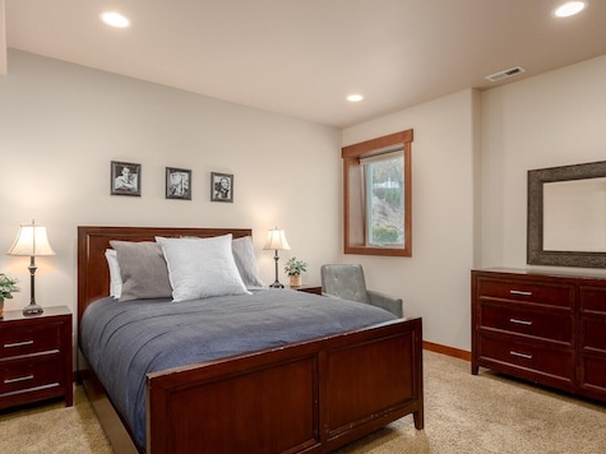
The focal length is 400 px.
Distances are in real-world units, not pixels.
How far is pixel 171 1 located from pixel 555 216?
3.28 m

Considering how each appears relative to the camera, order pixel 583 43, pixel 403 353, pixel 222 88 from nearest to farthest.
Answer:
1. pixel 403 353
2. pixel 583 43
3. pixel 222 88

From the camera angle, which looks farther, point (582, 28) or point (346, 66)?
point (346, 66)

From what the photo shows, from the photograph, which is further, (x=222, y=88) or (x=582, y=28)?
(x=222, y=88)

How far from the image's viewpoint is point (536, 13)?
2.46 metres

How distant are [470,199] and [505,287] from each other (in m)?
0.95

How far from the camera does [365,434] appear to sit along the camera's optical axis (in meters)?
2.10

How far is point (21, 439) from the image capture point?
229cm

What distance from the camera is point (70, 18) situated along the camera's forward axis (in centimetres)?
253

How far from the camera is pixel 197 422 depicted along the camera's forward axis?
1559 millimetres

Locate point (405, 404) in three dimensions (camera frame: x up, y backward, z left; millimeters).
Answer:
(-1052, -2301, -603)

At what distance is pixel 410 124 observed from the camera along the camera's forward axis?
4305mm

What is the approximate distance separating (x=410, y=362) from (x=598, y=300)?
1.44 meters

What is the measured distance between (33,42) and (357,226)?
3.65 m

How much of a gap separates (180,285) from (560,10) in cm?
306

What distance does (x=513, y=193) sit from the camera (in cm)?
362

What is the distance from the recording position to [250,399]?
1716 mm

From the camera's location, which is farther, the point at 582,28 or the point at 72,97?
the point at 72,97

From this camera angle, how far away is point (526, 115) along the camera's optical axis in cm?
354

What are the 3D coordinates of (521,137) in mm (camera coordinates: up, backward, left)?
(813, -3575, -1981)

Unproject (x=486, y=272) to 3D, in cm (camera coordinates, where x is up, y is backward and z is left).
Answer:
(-38, -329, -154)

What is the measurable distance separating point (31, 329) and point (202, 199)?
70.8 inches

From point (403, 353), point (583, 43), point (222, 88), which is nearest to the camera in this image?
point (403, 353)
